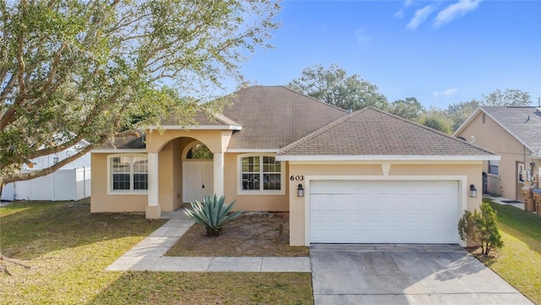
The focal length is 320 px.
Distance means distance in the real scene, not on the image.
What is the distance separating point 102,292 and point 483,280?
27.3 feet

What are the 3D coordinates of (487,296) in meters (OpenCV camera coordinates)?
(4.39, 2.90, 6.39)

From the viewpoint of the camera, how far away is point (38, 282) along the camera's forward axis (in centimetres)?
716

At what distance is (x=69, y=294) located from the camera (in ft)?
21.5

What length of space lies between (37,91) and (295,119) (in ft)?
36.6

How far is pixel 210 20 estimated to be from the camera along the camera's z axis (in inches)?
346

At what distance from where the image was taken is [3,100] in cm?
799

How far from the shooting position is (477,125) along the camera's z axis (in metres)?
21.8

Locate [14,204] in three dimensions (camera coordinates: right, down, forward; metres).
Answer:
(-13.76, 2.80, 17.04)

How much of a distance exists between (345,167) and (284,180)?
18.3ft

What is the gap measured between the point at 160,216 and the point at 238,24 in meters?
8.60

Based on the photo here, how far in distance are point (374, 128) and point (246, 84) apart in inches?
793

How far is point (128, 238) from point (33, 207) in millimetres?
9133

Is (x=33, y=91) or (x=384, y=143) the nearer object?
(x=33, y=91)

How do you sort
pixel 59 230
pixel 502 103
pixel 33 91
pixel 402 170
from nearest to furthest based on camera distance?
pixel 33 91 → pixel 402 170 → pixel 59 230 → pixel 502 103

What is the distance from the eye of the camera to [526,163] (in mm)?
16372

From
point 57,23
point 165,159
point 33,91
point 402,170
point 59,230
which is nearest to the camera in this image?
point 57,23

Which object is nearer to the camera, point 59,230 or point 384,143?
point 384,143

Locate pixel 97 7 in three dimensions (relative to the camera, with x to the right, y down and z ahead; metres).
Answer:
(-4.31, -3.62, 7.89)

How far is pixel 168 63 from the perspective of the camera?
8.96 m

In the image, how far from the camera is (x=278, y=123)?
16171 mm

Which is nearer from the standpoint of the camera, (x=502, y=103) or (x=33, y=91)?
(x=33, y=91)

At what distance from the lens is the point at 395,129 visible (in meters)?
10.6
